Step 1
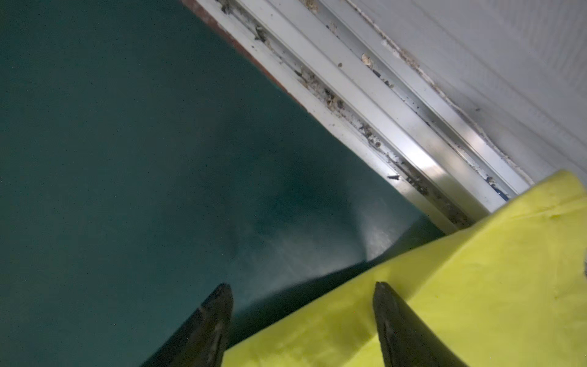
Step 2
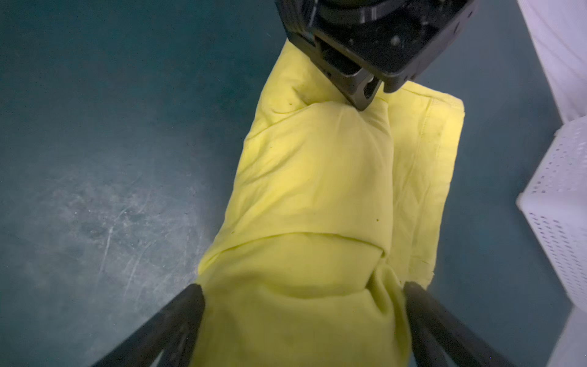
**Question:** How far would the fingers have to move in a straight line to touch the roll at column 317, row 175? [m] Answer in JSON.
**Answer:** {"value_m": 0.065}

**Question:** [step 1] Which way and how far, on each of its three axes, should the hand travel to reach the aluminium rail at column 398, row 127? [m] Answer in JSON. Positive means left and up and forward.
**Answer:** {"left_m": -0.050, "up_m": 0.063, "forward_m": 0.050}

